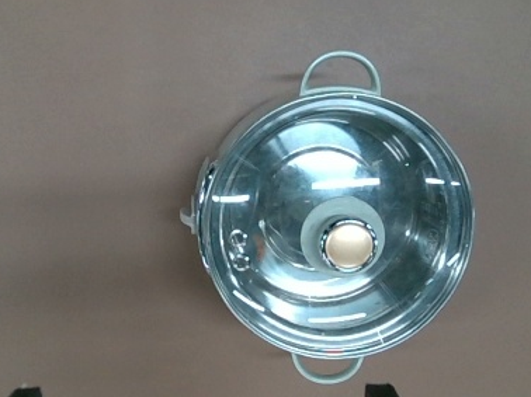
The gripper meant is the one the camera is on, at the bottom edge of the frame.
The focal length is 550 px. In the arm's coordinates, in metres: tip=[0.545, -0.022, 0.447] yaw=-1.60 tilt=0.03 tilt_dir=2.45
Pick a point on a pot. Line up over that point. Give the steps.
Pot: pixel (329, 215)
Where the gripper would land: (232, 207)
Offset right in the image ≈ 0.081 m
Offset up in the image ≈ 0.003 m
Image right, in the arm's axes = (cos(yaw), sin(yaw)) = (cos(-1.60), sin(-1.60)) = (-0.029, -1.000)
Image up, in the arm's axes = (-sin(yaw), cos(yaw)) = (1.000, -0.029)
Move = offset right * image right + offset up * image up = 0.081 * (-0.029, -1.000) + 0.003 * (1.000, -0.029) = (0.001, -0.081) m
Goal = tip + move = (0.545, -0.022) + (0.001, -0.081) = (0.546, -0.103) m
Distance to move = sqrt(0.001^2 + (-0.081)^2) = 0.081 m
Lined up before the move (within 0.02 m)? 0.081 >= 0.02, so no
